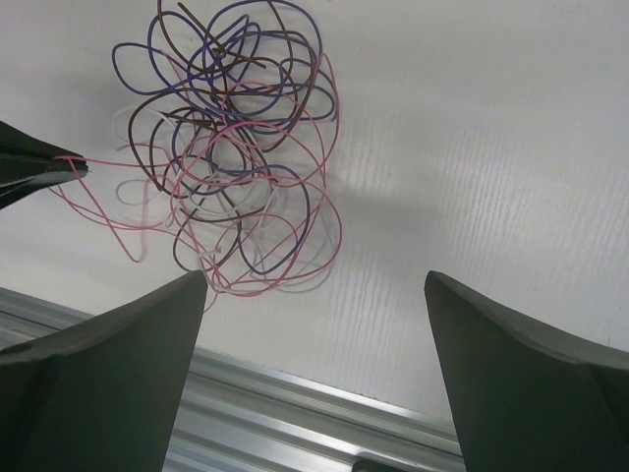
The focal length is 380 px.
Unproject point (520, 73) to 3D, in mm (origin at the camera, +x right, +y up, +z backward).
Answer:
(121, 99, -225)

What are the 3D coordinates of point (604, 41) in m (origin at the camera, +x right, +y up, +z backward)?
(0.162, 0.112, -0.213)

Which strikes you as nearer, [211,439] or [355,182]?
[355,182]

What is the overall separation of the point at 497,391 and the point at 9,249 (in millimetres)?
395

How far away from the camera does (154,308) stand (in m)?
0.107

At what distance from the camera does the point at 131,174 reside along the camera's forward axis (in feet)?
0.962

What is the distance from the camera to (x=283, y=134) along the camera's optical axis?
0.857 ft

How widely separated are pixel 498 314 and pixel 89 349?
0.097m

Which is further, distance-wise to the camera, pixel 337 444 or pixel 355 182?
pixel 337 444

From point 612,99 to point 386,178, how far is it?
13.4 cm

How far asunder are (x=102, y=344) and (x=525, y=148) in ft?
0.790

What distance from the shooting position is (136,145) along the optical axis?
0.288m

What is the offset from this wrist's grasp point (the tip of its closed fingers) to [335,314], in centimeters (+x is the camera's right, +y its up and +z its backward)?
(1.6, -3.5, -12.5)

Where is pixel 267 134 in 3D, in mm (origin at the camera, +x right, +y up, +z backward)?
(-33, 74, -264)

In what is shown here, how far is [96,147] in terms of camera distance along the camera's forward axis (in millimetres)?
296

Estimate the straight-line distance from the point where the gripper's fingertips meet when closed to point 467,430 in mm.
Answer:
71

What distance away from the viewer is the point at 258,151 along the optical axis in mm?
267

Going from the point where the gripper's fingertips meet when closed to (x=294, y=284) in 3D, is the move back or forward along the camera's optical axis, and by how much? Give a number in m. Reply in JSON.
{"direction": "forward", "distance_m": 0.128}

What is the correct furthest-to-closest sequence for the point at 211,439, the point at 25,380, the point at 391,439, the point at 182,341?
the point at 211,439, the point at 391,439, the point at 182,341, the point at 25,380

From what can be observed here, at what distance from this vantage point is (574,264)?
234 millimetres

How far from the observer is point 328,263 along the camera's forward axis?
269mm

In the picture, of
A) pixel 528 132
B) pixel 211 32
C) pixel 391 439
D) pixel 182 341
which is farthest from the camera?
pixel 391 439

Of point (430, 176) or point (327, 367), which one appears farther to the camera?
point (327, 367)

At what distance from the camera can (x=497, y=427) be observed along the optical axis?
9.2cm

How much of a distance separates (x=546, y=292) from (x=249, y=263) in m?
0.200

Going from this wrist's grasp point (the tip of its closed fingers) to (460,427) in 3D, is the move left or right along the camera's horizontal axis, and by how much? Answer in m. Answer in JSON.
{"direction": "right", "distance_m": 0.046}

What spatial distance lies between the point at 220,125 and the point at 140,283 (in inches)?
5.62
